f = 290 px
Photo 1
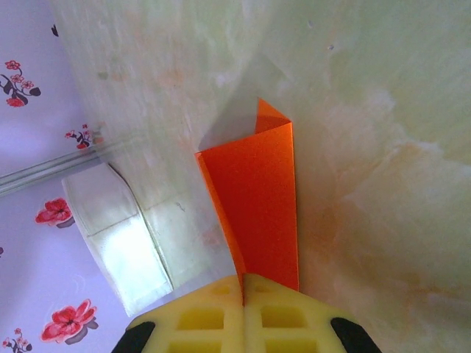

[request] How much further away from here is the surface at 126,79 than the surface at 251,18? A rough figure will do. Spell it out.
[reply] Fourteen centimetres
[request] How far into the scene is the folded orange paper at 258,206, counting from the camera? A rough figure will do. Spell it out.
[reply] Ten centimetres
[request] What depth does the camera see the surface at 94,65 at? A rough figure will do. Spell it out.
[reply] Thirty-one centimetres
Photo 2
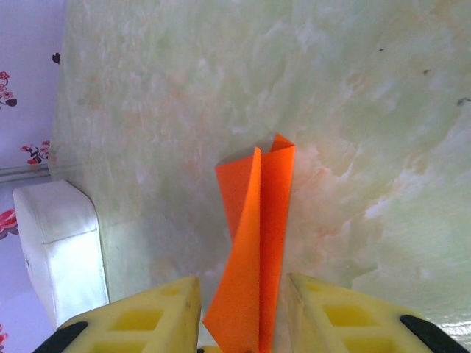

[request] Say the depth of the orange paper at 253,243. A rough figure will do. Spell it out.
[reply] Sixteen centimetres
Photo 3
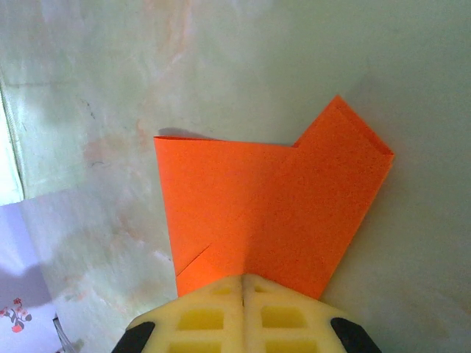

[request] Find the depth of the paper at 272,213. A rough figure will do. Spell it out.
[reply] Eight centimetres
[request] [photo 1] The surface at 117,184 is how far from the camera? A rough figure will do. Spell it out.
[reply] Forty-eight centimetres
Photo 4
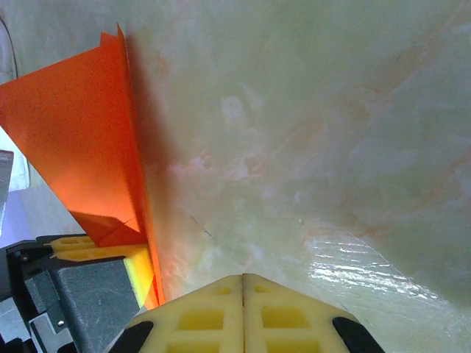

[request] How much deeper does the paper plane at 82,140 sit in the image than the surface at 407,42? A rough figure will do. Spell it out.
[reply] Nine centimetres
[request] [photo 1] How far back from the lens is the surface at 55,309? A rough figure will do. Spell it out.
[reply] Sixty-six centimetres
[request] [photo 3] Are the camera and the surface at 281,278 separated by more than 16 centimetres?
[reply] No
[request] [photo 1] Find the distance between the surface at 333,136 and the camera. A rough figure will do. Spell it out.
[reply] Eight centimetres
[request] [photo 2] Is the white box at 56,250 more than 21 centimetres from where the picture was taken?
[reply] Yes
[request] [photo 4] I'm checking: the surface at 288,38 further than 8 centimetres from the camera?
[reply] Yes
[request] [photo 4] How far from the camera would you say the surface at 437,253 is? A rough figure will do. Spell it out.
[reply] Nine centimetres
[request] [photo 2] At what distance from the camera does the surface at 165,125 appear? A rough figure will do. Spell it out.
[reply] Twenty-eight centimetres
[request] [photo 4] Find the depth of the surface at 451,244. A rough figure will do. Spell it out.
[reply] Eight centimetres
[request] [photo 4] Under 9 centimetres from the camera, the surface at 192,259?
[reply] No
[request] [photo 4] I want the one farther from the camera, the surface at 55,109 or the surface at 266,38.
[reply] The surface at 55,109
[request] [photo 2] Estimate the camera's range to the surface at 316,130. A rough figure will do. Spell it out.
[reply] Seventeen centimetres
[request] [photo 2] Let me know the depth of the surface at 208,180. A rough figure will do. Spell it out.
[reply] Twenty-five centimetres
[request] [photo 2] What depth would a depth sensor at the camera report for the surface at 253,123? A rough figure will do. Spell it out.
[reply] Twenty centimetres
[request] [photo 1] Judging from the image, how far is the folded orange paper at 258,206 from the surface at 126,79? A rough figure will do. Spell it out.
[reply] Eighteen centimetres
